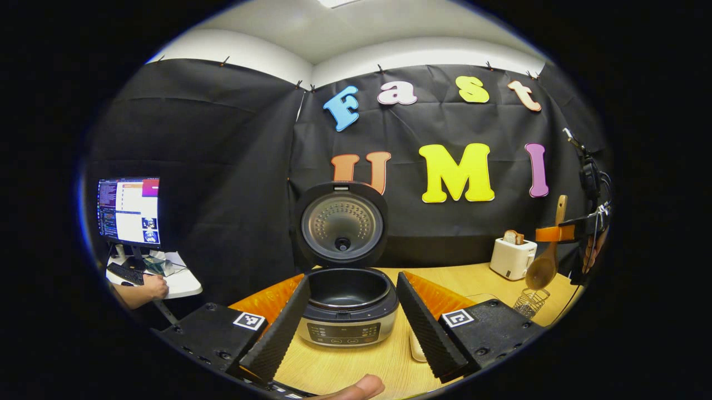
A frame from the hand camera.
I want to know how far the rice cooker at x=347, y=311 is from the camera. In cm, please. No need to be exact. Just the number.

23

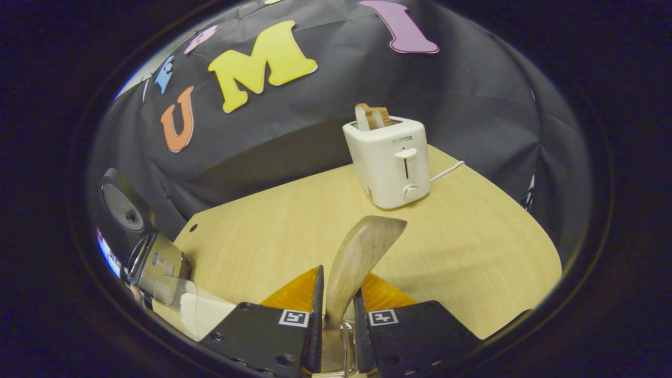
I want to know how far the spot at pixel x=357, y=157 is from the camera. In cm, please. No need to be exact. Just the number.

34

